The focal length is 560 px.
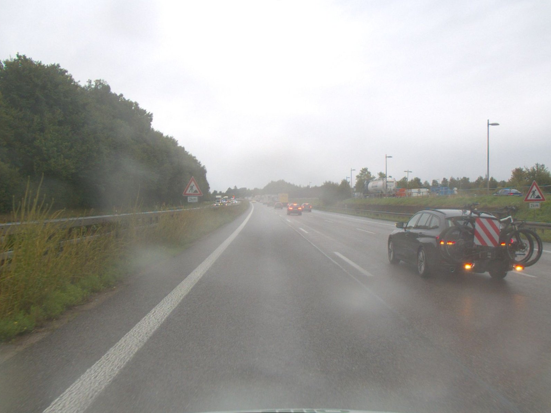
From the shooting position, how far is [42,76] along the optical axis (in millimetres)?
73829

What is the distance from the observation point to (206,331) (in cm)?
672

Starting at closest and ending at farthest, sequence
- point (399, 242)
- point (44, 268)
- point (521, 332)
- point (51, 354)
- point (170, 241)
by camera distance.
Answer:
point (51, 354) < point (521, 332) < point (44, 268) < point (399, 242) < point (170, 241)

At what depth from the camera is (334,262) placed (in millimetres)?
14772

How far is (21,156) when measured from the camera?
63507mm

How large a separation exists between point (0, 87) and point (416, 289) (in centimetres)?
7173

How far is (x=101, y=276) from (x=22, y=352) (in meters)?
4.44

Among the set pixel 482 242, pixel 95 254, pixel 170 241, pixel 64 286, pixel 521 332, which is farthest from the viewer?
pixel 170 241

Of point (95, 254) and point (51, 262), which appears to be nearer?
point (51, 262)

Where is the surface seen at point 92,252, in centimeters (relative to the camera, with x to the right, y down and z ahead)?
(-384, 92, 1167)

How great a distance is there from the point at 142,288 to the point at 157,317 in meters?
2.50

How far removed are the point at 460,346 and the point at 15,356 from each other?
475cm

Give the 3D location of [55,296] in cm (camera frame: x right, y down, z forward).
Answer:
(-305, 119, 772)

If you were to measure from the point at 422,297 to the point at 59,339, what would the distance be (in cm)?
578

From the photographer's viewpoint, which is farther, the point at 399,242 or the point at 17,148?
the point at 17,148

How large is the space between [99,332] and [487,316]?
17.2 ft

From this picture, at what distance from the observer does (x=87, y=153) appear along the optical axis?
75.9 meters

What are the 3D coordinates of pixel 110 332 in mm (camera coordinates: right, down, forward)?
(-1924, 1397, 6486)

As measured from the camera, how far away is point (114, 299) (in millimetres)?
8789

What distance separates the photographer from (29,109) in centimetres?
6875

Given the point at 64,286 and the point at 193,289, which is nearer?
the point at 64,286

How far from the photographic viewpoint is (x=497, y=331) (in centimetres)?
694

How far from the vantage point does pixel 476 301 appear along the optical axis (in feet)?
29.6
